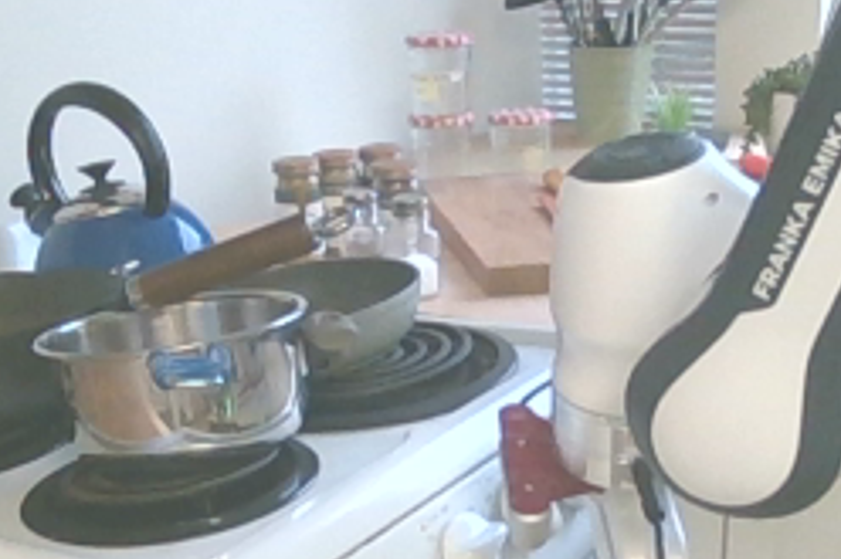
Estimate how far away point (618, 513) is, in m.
0.71
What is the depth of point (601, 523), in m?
0.76
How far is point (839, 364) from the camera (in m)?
0.55
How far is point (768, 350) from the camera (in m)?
0.56
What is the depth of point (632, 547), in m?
0.69
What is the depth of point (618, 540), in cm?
69.4
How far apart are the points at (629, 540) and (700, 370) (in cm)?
14.6
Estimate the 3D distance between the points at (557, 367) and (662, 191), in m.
0.12
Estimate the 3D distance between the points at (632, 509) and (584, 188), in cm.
17.2
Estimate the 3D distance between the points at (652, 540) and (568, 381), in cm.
9.8
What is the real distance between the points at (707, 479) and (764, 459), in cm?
2.9
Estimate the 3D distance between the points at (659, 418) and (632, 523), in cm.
12.3
